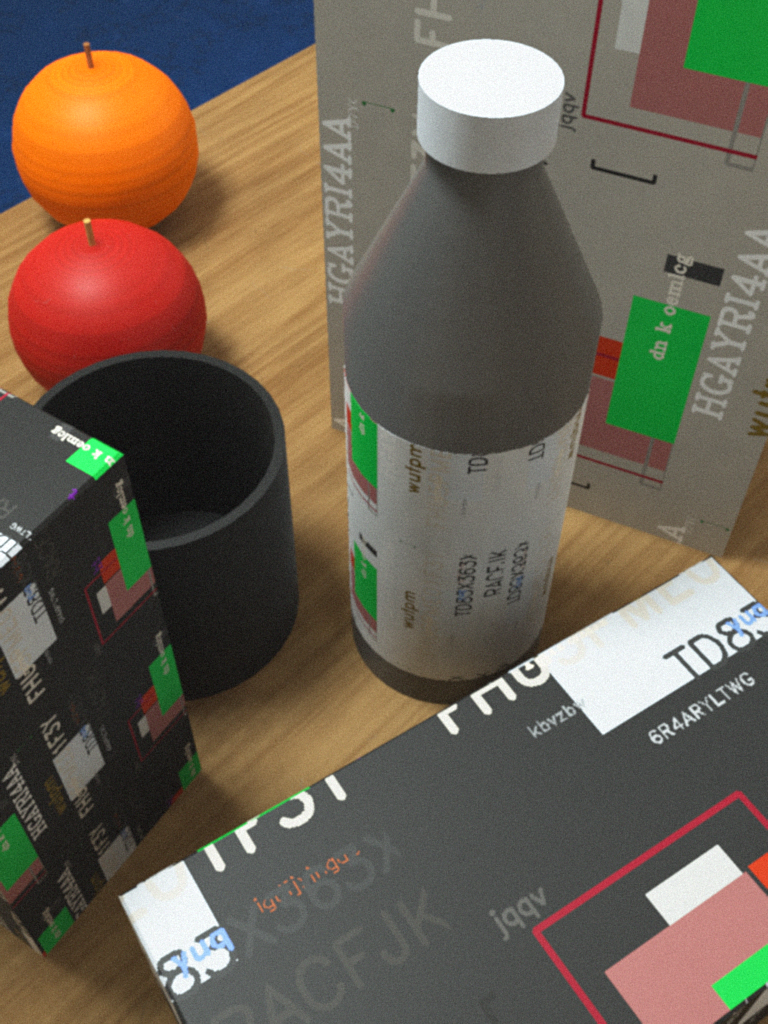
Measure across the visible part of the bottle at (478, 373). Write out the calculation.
True size: about 6.1 cm
Edges: (344, 348), (588, 394)
Apparent size = sqrt((588 - 344)^2 + (394 - 348)^2) = 248 px
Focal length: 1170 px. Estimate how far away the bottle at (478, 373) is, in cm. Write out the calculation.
Distance from the camera = focal length * true size / apparent size = 1170 * 6.1 / 248 = 28.8 cm
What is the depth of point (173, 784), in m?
0.346
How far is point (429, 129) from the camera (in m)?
0.241
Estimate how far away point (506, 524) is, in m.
0.306
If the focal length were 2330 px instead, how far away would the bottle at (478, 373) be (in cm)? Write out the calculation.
Distance from the camera = focal length * true size / apparent size = 2330 * 6.1 / 248 = 57.3 cm
